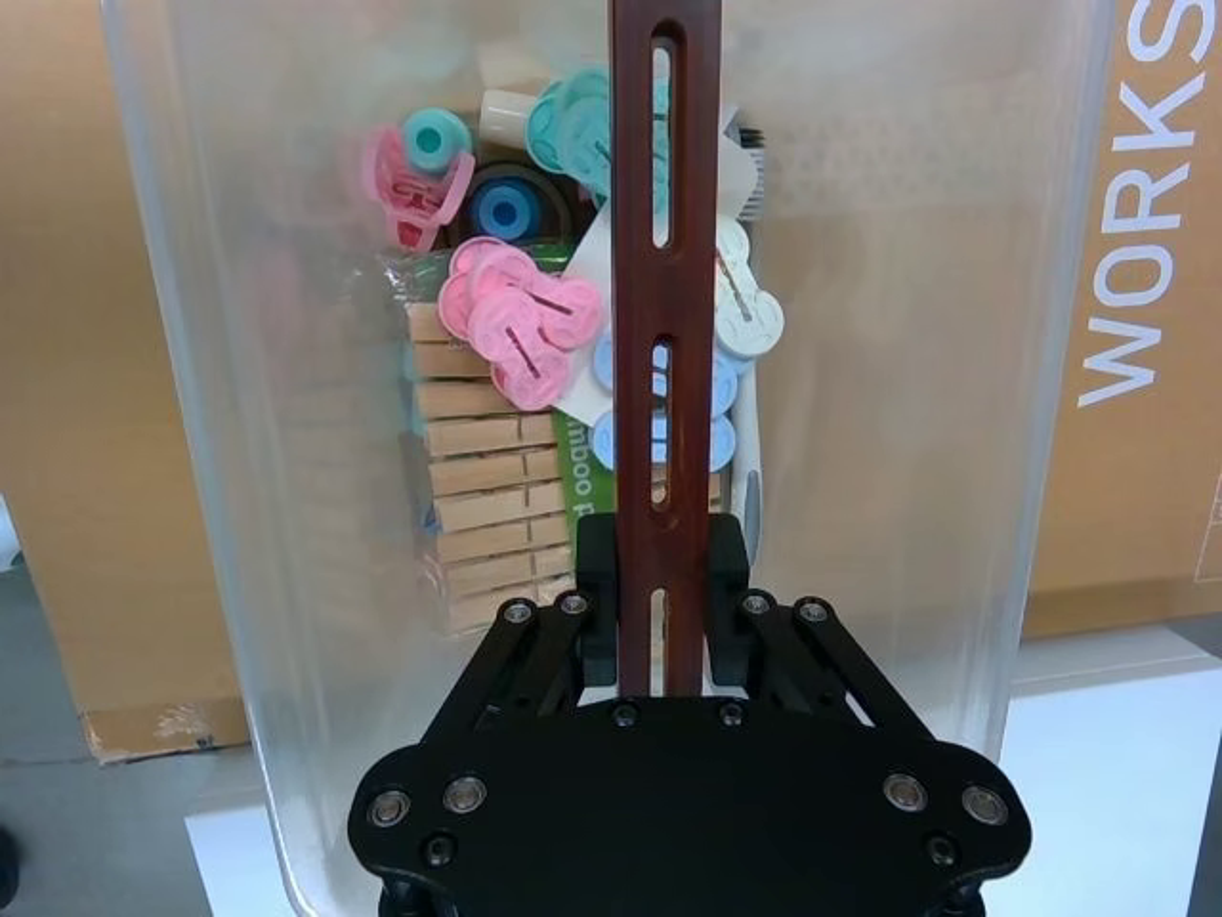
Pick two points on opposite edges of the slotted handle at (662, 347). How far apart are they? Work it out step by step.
True size ~ 2.1 cm
Endpoints: (613, 347), (713, 347)
Size in the image = 713 - 613 = 100 px
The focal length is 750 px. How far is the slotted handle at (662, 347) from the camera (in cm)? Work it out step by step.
Depth = focal length * true size / size in the image = 750 * 2.1 / 100 = 15.8 cm
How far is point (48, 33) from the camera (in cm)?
26.1
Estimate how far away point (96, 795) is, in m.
0.91
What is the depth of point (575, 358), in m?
0.27
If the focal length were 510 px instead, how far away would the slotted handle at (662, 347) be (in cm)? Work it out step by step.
Depth = focal length * true size / size in the image = 510 * 2.1 / 100 = 10.7 cm
